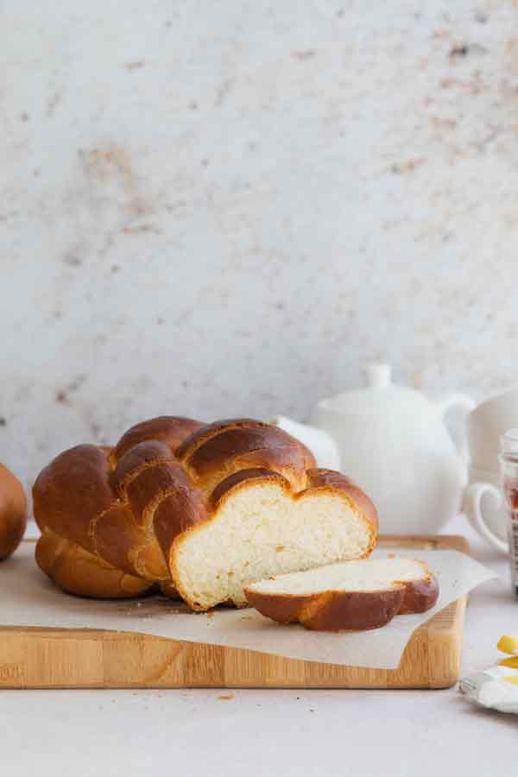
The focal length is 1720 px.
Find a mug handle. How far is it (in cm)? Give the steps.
Pixel: (477, 514)
Edge pixels: (473, 483), (502, 552)
Size in the image = sqrt((502 - 473)^2 + (552 - 483)^2) = 75 px
Physical size ≈ 5.3 cm
Distance = focal length * physical size / size in the image = 1720 * 5.3 / 75 = 121.5 cm
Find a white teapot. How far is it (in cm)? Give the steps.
Pixel: (392, 451)
Edge pixels: (325, 399), (459, 504)
Size in the image = sqrt((459 - 325)^2 + (504 - 399)^2) = 170 px
Physical size ≈ 12.4 cm
Distance = focal length * physical size / size in the image = 1720 * 12.4 / 170 = 125.5 cm
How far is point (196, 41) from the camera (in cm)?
137.8
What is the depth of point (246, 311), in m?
1.401
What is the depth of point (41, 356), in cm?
141.7
